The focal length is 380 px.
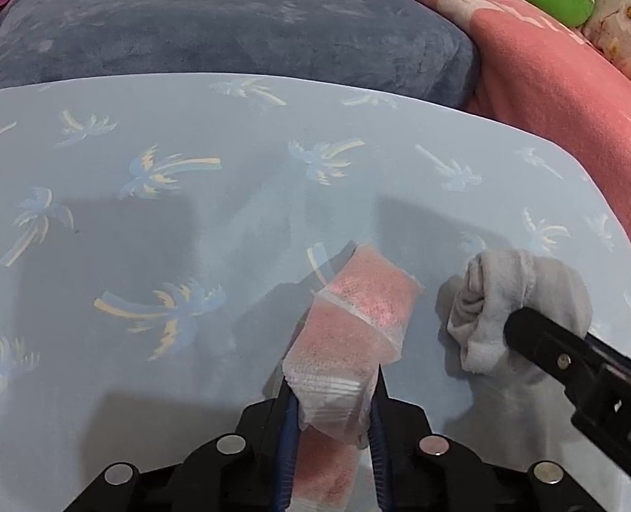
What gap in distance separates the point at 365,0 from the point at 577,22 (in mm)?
768

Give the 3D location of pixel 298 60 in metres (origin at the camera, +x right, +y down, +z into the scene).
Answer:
(-0.022, -0.220, 0.381)

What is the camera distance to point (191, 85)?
24.1 centimetres

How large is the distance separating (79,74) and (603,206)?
19.75 inches

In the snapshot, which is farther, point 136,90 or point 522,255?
point 136,90

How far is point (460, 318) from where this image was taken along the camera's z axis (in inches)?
6.38

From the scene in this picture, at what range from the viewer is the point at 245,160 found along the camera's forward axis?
20.5 cm

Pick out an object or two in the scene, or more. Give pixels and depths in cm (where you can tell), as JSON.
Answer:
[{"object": "balled grey sock", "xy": [499, 305], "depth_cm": 14.5}, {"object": "pale blue palm-print tabletop", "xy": [82, 244], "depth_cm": 15.7}, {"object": "blue-grey cushion", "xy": [218, 24], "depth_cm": 33.0}, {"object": "pink sock", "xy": [359, 318]}]

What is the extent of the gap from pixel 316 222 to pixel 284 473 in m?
0.135

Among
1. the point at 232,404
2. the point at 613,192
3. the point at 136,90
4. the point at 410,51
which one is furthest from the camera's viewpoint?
the point at 410,51

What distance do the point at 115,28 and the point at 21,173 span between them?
208mm

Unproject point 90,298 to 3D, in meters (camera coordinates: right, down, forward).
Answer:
(-0.099, 0.017, 0.143)

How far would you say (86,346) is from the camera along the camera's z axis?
131 mm

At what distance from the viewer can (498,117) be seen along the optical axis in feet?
1.691

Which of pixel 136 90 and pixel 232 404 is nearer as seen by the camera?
pixel 232 404

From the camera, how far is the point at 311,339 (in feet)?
0.347

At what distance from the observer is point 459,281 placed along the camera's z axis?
18.8 centimetres

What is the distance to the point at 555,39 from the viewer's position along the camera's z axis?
0.495m
